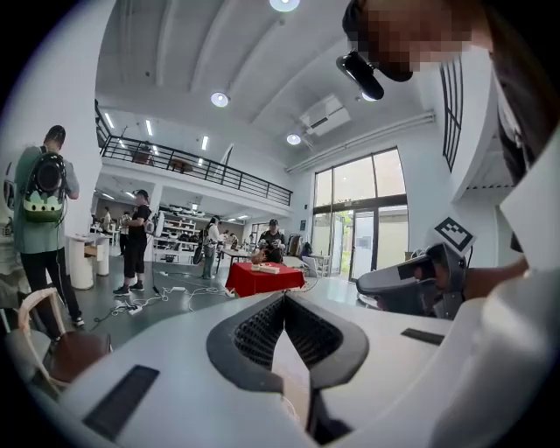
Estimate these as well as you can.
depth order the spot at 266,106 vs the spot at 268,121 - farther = the spot at 268,121
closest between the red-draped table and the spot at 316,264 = the red-draped table
